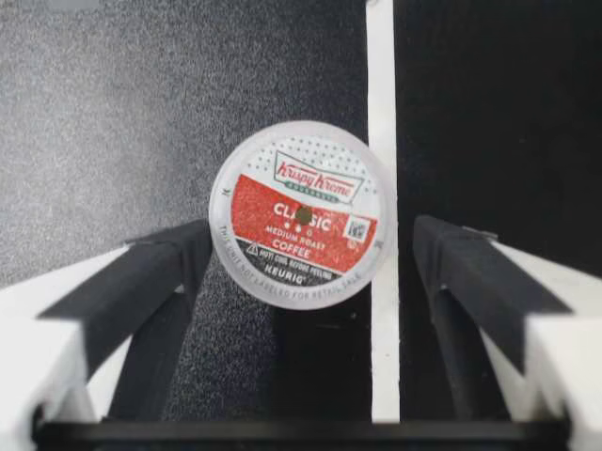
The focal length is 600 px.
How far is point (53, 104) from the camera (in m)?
0.203
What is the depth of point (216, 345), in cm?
19.5
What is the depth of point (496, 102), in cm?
19.6
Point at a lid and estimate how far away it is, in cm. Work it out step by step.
Pixel: (302, 204)
Edges: (301, 121), (301, 309)
Span in pixels = 309 - 121 = 188 px
Physical span ≈ 5.1 cm
Depth = focal length × physical span / span in pixels = 600 × 5.1 / 188 = 16.3 cm
